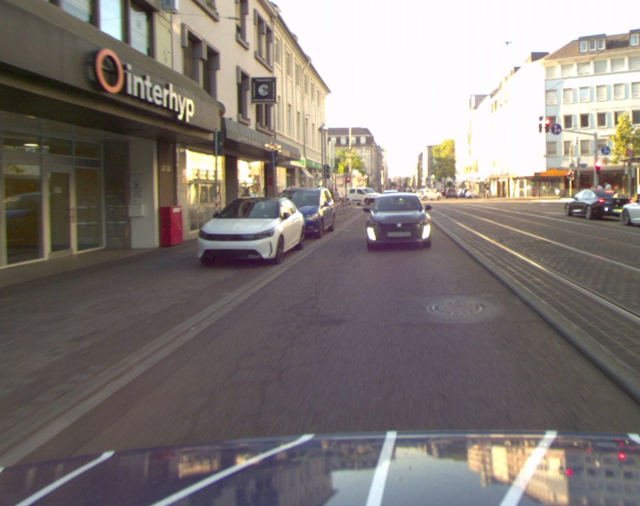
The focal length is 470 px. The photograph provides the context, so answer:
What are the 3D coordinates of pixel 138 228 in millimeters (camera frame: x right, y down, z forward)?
(-4860, -757, 14031)

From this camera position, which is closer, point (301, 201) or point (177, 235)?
point (177, 235)

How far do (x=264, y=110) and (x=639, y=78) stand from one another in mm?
45032

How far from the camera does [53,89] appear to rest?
7194 mm

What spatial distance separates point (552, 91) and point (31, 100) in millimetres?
56103

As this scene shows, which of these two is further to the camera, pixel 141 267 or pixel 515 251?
pixel 141 267

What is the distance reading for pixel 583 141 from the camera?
49.4 metres

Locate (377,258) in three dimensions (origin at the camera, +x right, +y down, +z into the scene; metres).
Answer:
(1.50, 0.10, 11.58)

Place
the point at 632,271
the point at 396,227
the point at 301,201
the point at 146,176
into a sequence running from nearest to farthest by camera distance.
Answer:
the point at 632,271 → the point at 396,227 → the point at 146,176 → the point at 301,201

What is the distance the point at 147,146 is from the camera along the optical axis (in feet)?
45.0

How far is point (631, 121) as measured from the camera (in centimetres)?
4628

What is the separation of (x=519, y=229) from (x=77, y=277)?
1326cm

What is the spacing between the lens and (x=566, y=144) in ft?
166

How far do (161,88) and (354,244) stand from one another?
23.8ft

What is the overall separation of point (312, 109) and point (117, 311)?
32172 millimetres

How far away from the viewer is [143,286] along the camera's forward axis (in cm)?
933

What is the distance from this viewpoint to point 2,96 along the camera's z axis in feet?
22.1

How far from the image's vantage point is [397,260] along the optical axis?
10.9 m

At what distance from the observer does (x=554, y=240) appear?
12641 millimetres

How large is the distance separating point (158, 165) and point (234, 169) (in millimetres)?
6285

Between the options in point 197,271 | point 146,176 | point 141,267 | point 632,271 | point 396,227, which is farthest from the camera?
point 146,176

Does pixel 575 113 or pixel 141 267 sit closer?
pixel 141 267

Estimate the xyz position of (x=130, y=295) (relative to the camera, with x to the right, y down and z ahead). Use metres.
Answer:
(-3.00, 0.64, 8.52)
